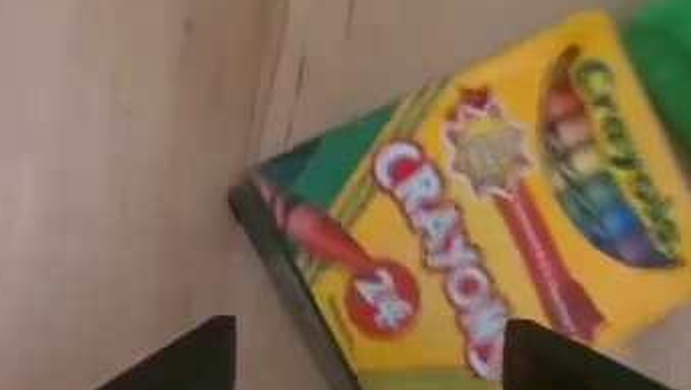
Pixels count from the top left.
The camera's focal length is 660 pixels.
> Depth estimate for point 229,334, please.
10 centimeters
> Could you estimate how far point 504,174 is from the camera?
15 centimeters
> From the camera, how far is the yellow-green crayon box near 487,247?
14 centimeters
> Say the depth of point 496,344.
14 centimeters
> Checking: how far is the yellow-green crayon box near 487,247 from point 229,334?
7 centimeters
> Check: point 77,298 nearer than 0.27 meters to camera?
yep
